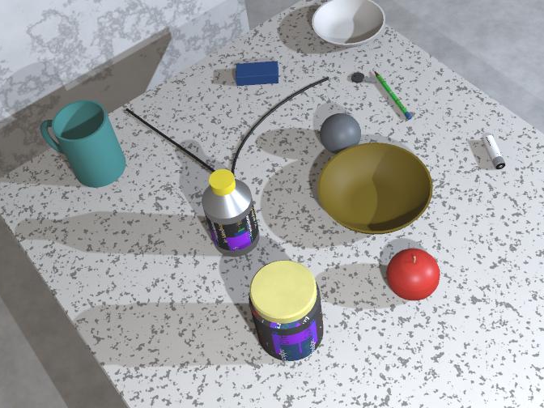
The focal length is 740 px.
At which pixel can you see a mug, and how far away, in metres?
[91, 152], 0.984 metres

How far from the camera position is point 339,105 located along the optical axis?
3.565ft

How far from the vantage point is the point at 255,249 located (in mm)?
953

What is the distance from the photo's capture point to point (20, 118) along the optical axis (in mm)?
1418

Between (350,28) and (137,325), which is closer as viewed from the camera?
(137,325)

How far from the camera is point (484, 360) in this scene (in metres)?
0.834

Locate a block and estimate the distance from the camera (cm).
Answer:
(257, 73), 111.7 cm

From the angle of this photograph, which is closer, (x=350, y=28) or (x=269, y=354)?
(x=269, y=354)

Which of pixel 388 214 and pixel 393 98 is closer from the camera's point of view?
pixel 388 214

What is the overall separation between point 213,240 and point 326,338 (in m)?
0.195

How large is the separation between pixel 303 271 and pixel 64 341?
0.992m

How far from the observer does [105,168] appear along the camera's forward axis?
40.09 inches

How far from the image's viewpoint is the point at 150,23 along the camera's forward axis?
147.1cm

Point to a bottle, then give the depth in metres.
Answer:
[230,214], 0.879 metres

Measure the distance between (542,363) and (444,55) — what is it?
4.428 feet

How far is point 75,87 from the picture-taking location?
1454mm

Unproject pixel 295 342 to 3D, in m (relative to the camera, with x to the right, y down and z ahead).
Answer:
(0.025, 0.153, 0.814)

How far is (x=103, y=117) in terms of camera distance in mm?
1019

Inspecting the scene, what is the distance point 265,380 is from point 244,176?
0.302m

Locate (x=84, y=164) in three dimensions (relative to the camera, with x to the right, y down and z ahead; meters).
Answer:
(-0.255, -0.053, 1.001)
